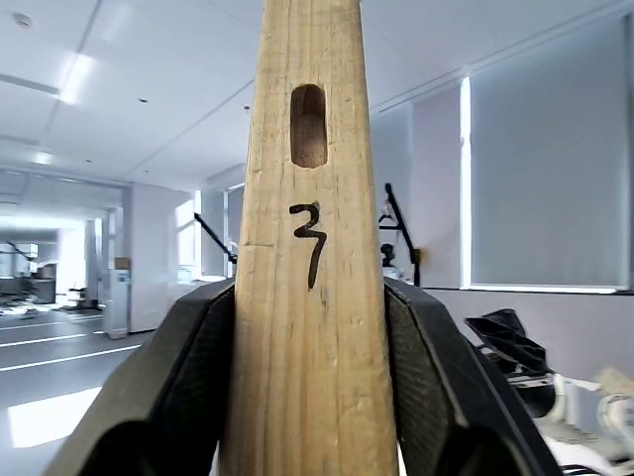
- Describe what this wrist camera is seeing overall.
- A pale wooden piece with a slot and a handwritten mark stands upright in front of the camera, between two dark gripper fingers. Behind it is a bright indoor room with a white ceiling, a grey floor and windows covered by blinds. Some dark and white items lie on the right side.
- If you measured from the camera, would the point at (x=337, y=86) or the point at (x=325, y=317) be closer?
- Closer: the point at (x=325, y=317)
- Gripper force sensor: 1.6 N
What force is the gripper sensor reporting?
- 1.6 N
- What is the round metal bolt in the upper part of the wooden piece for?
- There is no metal bolt there; it is an elongated slot cut into the wood.
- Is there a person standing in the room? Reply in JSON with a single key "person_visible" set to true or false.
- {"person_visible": false}
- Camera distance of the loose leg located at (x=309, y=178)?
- The camera is 0.088 meters from the loose leg located at (x=309, y=178).
